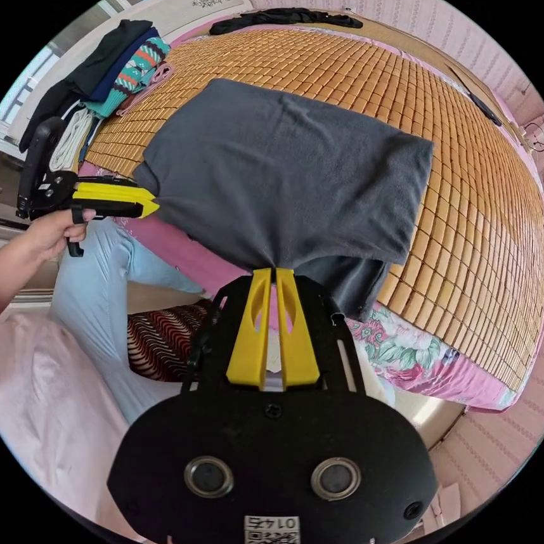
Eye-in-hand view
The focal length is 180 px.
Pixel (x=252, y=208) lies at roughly 23 centimeters from the camera.
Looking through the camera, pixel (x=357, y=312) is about 21 centimeters away.
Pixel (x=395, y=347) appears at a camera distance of 21 centimeters.
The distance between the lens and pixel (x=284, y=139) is 23 centimeters.
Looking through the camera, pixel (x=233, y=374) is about 6 centimeters away.
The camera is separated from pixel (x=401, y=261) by 19 centimeters.
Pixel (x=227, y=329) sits 8 centimeters from the camera.
